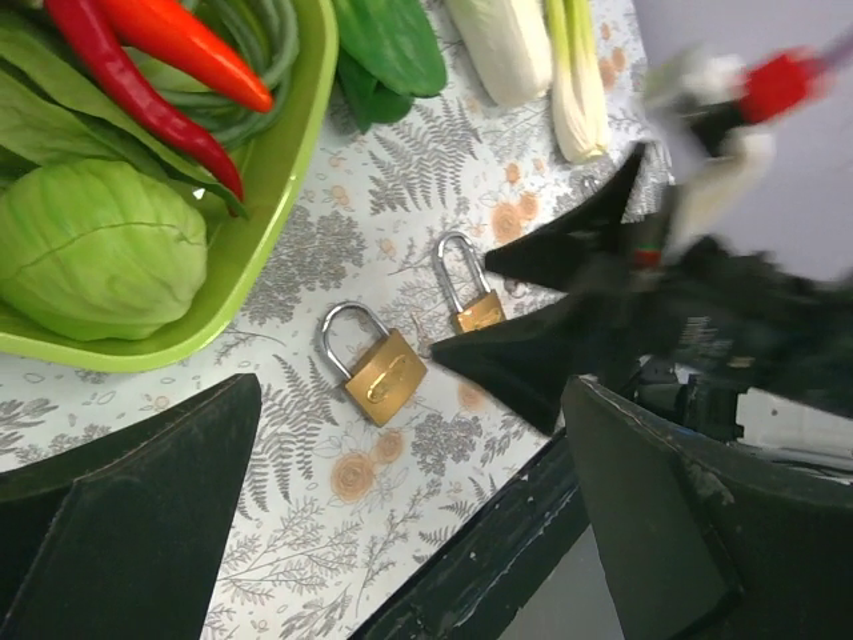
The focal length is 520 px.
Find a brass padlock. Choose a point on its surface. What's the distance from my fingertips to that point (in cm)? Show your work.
Where the fingertips would meet: pixel (411, 388), depth ≈ 14.9 cm
Brass padlock: pixel (387, 376), depth ≈ 42.4 cm
Forward = object depth - fingertip depth = 42.4 - 14.9 = 27.5 cm
Right of the fingertips ≈ -2.2 cm
Down from the fingertips ≈ 2.4 cm
Straight-line distance = √(forward² + right² + down²) = √(27.5² + (-2.2)² + 2.4²) = 27.7 cm
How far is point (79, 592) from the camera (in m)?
0.071
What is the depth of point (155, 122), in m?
0.284
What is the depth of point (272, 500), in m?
0.380
